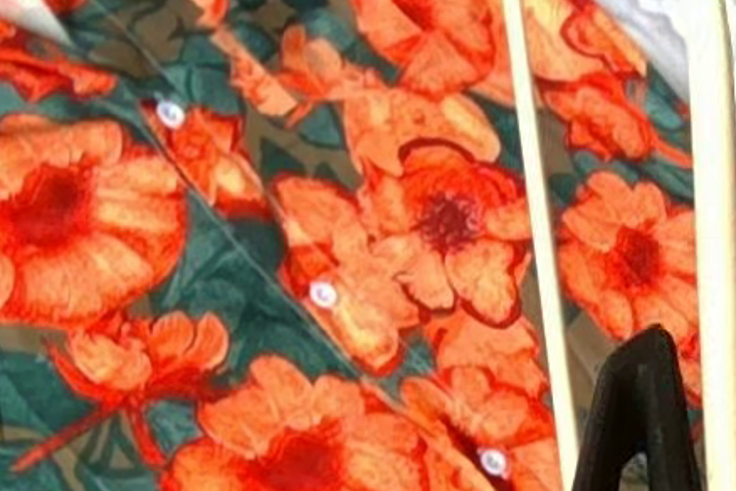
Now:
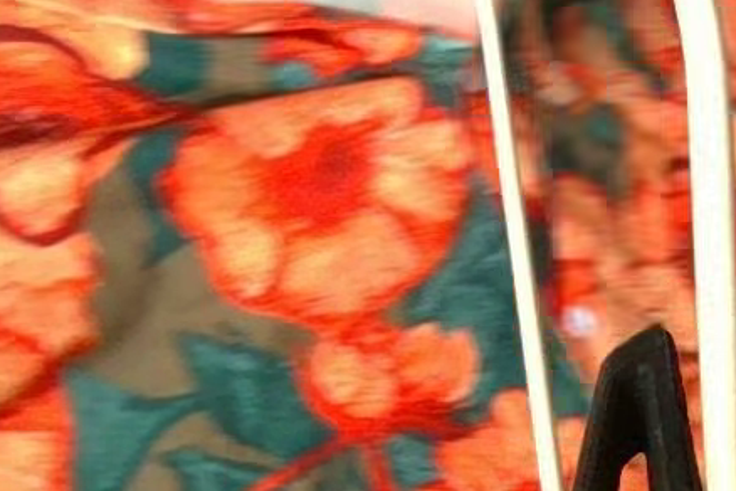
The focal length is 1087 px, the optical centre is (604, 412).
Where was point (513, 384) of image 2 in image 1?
[264, 350]
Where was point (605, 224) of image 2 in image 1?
[339, 210]
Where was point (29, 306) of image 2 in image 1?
out of view
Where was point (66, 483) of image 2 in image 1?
out of view
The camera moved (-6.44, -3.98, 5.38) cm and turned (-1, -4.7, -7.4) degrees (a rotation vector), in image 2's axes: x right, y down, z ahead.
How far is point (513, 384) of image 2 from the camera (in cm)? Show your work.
Same point in image 1: (264, 350)
Lens distortion: small
Corrected for the turn = (264, 350) rotated by (1, 4.7, 7.4) degrees = (371, 296)
Parallax in x = 371 − 513 = -142 px
Pixels from centre = 371 − 604 = -233 px
Depth = (focal length × move right − pixels from centre × move ahead) / parallax = (1087 × (-6.44) − (-233) × 5.38) / (-142) = (-7000.28 − (-1253.54)) / (-142) = -5746.74 / (-142) = 40.5 cm
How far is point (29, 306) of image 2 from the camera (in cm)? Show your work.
Same point in image 1: out of view, so can't triangulate
Depth ≈ 34.1 cm
